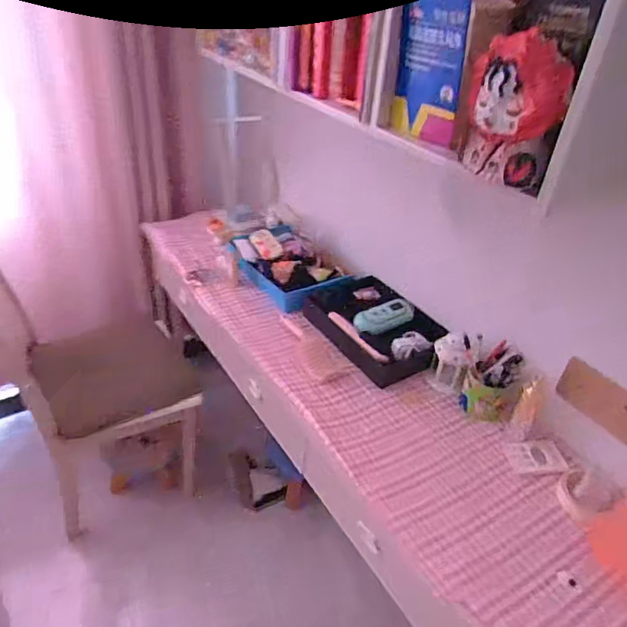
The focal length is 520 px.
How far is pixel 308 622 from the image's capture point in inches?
63.84

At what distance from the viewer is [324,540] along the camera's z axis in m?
1.664

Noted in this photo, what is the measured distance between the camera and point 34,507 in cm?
175.2

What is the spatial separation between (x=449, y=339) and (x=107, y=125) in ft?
3.933

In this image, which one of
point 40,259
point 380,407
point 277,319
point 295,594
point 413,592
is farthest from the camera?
point 40,259

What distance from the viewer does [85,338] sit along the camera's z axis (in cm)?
197.9

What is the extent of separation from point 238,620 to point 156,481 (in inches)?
20.27

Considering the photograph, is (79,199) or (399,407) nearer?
(399,407)

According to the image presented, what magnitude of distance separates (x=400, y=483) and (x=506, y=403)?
0.913ft

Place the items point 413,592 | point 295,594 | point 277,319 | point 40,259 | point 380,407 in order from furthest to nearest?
point 40,259
point 295,594
point 277,319
point 380,407
point 413,592

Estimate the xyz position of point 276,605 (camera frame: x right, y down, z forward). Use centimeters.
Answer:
(-11.8, 92.9, 164.0)

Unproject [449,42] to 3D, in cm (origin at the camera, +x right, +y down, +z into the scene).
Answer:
(21.1, -42.0, 79.7)

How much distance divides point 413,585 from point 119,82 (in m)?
1.478

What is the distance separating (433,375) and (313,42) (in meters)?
0.735

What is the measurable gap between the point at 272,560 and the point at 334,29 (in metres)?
1.529

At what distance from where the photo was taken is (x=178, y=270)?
1.415 meters

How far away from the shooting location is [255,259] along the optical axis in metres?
1.386

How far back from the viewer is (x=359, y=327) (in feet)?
3.927

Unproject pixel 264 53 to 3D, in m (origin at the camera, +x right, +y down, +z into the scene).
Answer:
(-0.114, -0.610, 1.209)

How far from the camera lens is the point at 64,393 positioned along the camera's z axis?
2026mm

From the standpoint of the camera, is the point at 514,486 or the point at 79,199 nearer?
the point at 514,486

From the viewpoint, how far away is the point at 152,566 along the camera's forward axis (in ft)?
5.421

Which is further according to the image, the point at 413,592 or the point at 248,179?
the point at 248,179
